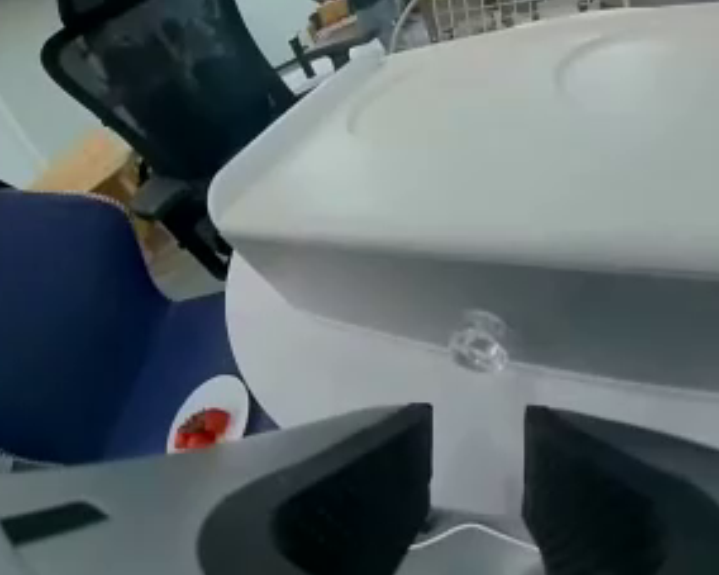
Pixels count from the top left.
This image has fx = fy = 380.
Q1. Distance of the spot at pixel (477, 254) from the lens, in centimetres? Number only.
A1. 9.4

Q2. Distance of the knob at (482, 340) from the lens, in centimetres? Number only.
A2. 11.1

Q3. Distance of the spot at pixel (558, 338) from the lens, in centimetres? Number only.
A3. 9.7

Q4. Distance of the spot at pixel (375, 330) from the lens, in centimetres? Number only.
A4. 15.2

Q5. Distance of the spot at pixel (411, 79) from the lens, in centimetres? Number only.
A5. 14.9

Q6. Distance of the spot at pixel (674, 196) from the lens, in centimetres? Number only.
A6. 6.5

